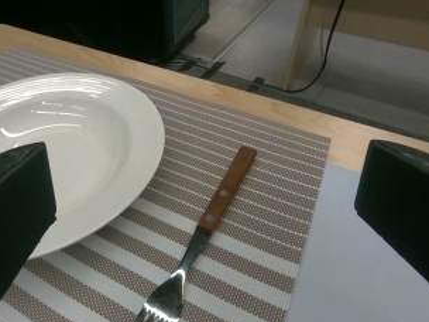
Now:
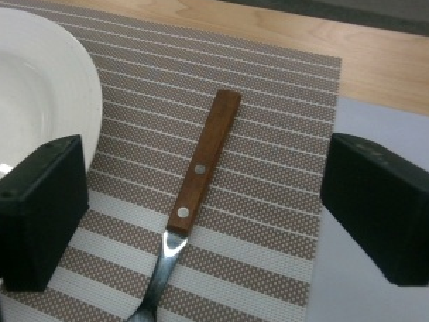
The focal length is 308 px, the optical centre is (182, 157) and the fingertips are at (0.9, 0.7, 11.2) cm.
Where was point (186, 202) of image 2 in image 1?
[212, 212]
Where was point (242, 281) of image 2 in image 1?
[246, 272]
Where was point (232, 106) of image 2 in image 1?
[249, 157]
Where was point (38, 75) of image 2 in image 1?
[121, 120]
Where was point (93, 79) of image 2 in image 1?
[160, 125]
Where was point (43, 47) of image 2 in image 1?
[127, 102]
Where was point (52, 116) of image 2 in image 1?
[127, 147]
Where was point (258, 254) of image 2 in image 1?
[260, 256]
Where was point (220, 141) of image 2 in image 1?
[239, 179]
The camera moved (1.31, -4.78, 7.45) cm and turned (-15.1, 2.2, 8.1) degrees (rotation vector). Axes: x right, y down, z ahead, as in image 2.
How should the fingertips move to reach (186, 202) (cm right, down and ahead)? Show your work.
Match in image 1: (212, 212)
Lens distortion: small
Corrected for the turn = (212, 212) rotated by (15.1, -2.2, -8.1) degrees = (201, 127)
Shift in y = 127 − 202 = -75 px
Pixels from centre = 127 − 157 = -30 px
Depth = (focal length × move down − pixels from centre × move ahead) / shift = (308 × (-4.78) − (-30) × 7.45) / (-75) = (-1472.24 − (-223.5)) / (-75) = -1248.74 / (-75) = 16.6 cm
Right of the camera = (x − centre x) × depth / focal length = (186 − 182) × 16.6 / 308 = 0.2 cm
Down from the camera = (y − centre y) × depth / focal length = (202 − 157) × 16.6 / 308 = 2.4 cm
From the fingertips = (right, down, depth) − fingertips = (0.2, 2.4, 16.6) − (0.9, 0.7, 11.2) = (-0.7, 1.7, 5.4) cm
If I closed now, would that point be between the fingertips? no
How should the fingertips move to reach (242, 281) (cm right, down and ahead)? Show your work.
Match in image 1: (246, 272)
Lens distortion: small
Corrected for the turn = (246, 272) rotated by (15.1, -2.2, -8.1) degrees = (240, 177)
Shift in y = 177 − 281 = -104 px
Pixels from centre = 177 − 157 = 20 px
Depth = (focal length × move down − pixels from centre × move ahead) / shift = (308 × (-4.78) − 20 × 7.45) / (-104) = (-1472.24 − 149) / (-104) = -1621.24 / (-104) = 15.6 cm
Right of the camera = (x − centre x) × depth / focal length = (242 − 182) × 15.6 / 308 = 3.0 cm
Down from the camera = (y − centre y) × depth / focal length = (281 − 157) × 15.6 / 308 = 6.3 cm
From the fingertips = (right, down, depth) − fingertips = (3.0, 6.3, 15.6) − (0.9, 0.7, 11.2) = (2.1, 5.6, 4.4) cm
If I closed now, would that point be between the fingertips? no
